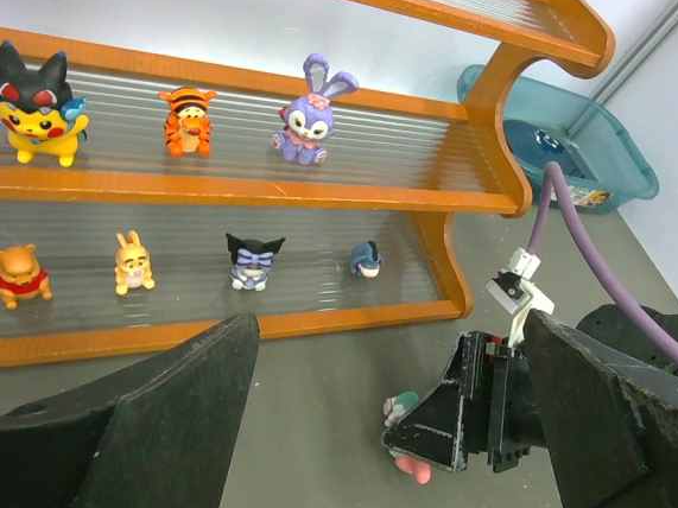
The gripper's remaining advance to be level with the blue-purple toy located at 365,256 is 229 millimetres.
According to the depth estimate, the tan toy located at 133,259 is 367 millimetres from the camera.
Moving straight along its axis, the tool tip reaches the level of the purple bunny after 208 millimetres.
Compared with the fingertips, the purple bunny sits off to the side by 59 millimetres left.
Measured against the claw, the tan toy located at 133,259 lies left.
